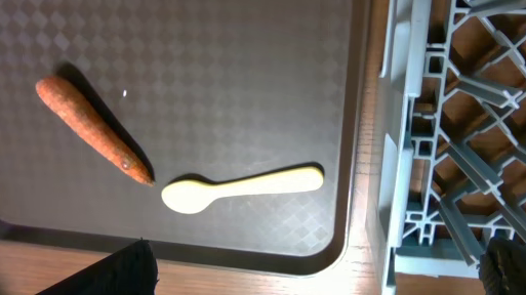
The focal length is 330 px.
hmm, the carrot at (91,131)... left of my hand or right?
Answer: The carrot at (91,131) is positioned to the gripper's left.
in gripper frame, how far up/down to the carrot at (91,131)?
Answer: For the arm to point straight at the carrot at (91,131), its up/down shift in the gripper frame is 1.5 inches down.
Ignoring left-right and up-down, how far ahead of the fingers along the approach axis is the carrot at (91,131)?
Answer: Measured along the approach axis, the fingertips are short of the carrot at (91,131) by 7.8 inches.
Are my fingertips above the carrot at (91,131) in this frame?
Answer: No.
